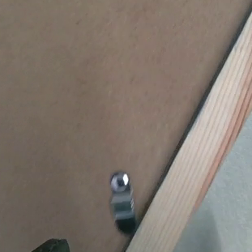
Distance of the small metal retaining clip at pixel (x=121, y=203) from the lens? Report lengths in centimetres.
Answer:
The depth is 12.7 cm.
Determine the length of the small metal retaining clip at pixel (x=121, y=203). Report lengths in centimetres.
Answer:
Approximately 2.5 cm.
